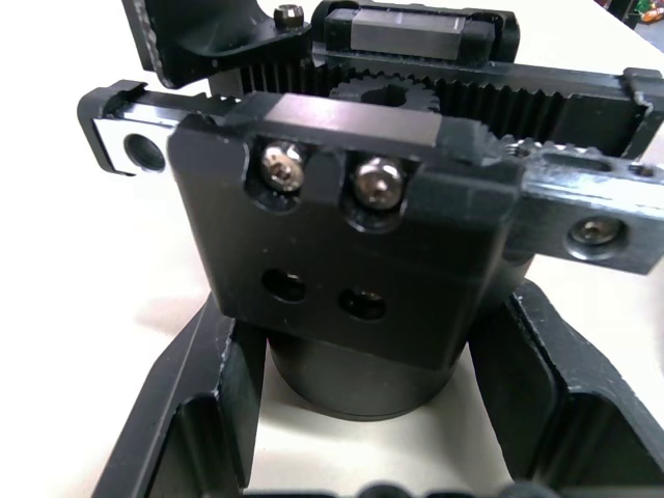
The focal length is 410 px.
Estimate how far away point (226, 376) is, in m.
0.061
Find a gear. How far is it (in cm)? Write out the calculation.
Pixel: (384, 90)
Opposite edges: (339, 84), (436, 97)
Span in the image = sqrt((436 - 339)**2 + (97 - 84)**2) = 98 px
True span ~ 1.4 cm
Distance from the camera = focal length * true span / span in the image = 410 * 1.4 / 98 = 5.9 cm
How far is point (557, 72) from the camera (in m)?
0.063
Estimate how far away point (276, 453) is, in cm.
7.9
